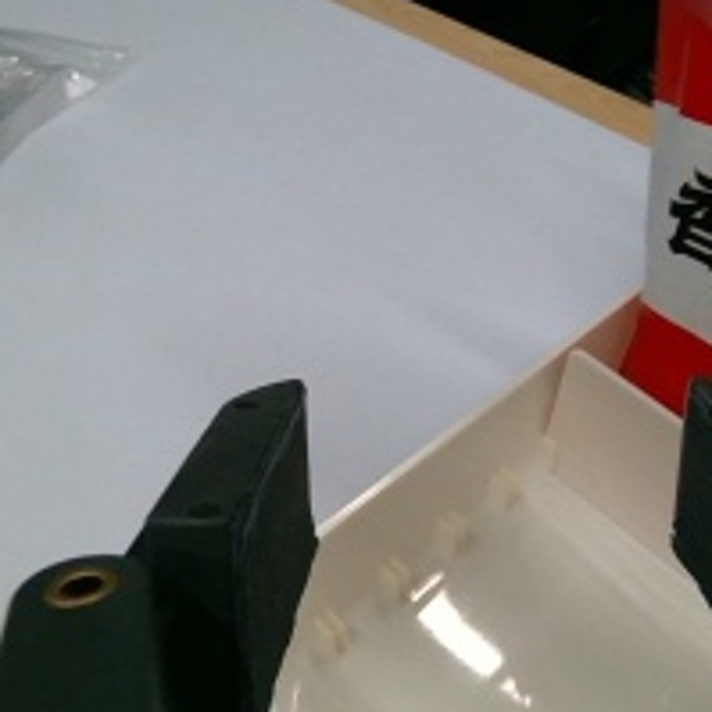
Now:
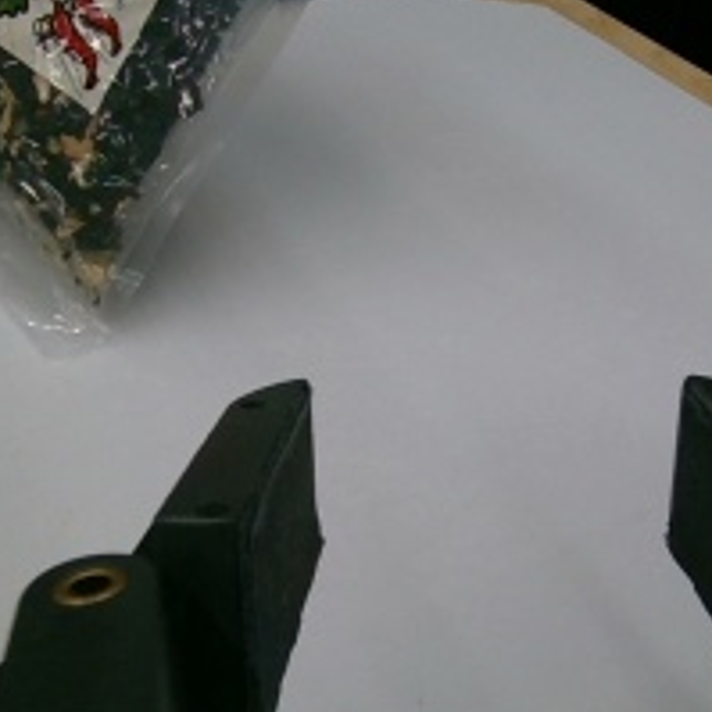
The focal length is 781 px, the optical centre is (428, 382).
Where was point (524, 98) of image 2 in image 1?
[203, 44]
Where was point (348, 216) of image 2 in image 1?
[34, 185]
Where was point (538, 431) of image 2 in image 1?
[222, 336]
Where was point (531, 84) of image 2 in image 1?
[210, 29]
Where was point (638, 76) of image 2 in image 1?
[314, 6]
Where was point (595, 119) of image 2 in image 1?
[273, 53]
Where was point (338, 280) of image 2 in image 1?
[28, 246]
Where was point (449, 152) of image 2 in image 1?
[131, 108]
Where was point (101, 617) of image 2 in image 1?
on the gripper
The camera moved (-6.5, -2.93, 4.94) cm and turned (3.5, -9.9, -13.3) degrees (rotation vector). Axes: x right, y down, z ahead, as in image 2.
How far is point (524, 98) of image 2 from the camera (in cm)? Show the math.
In image 1: (203, 44)
Lens distortion: small
Corrected for the turn = (203, 44) rotated by (-3.5, 9.9, 13.3) degrees = (419, 82)
Disparity in x = 419 - 524 = -105 px
Pixels from centre = 419 - 428 = -9 px
Depth = (focal length · move right - pixels from centre · move ahead) / disparity = (781 · (-6.5) - (-9) · 4.94) / (-105) = (-5076.5 - (-44.46)) / (-105) = -5032.04 / (-105) = 47.9 cm
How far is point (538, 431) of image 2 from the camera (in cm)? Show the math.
In image 1: (222, 336)
Lens distortion: small
Corrected for the turn = (222, 336) rotated by (-3.5, 9.9, 13.3) degrees = (371, 355)
Disparity in x = 371 - 538 = -167 px
Pixels from centre = 371 - 428 = -57 px
Depth = (focal length · move right - pixels from centre · move ahead) / disparity = (781 · (-6.5) - (-57) · 4.94) / (-167) = (-5076.5 - (-281.58)) / (-167) = -4794.92 / (-167) = 28.7 cm
